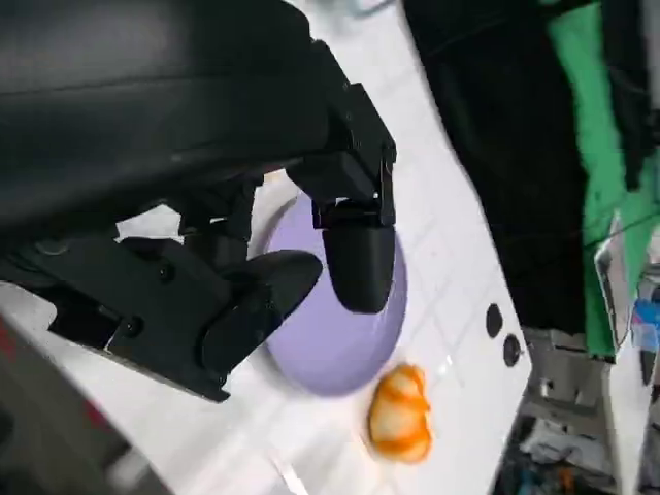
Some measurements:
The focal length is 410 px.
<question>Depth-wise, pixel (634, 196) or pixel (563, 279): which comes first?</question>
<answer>Pixel (563, 279).</answer>
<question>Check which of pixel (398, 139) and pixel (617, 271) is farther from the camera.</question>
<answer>Pixel (617, 271).</answer>
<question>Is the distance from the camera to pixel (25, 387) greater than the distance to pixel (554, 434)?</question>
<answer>No.</answer>
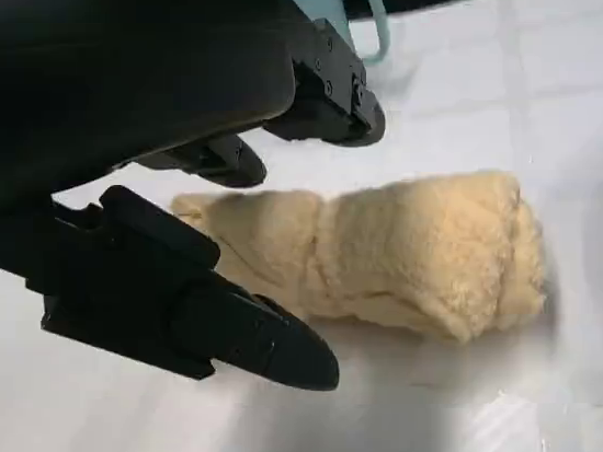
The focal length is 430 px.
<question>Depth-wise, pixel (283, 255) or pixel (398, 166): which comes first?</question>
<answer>Pixel (283, 255).</answer>
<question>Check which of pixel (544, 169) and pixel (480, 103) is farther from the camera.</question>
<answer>Pixel (480, 103).</answer>
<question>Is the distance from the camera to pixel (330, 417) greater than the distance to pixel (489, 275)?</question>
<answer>Yes.</answer>
